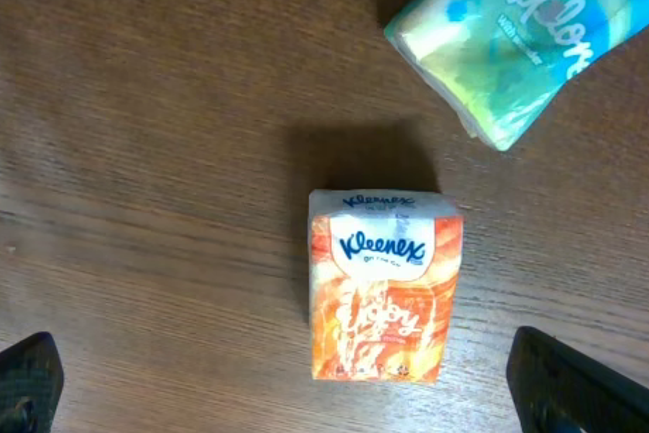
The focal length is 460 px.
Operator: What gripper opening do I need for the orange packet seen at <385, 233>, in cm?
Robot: roughly 5.0 cm
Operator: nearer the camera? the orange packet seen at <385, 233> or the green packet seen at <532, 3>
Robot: The green packet is nearer the lens.
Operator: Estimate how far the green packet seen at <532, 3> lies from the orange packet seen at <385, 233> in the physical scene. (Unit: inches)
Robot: About 3.2 in.
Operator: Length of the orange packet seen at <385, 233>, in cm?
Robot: 7.4 cm, roughly.
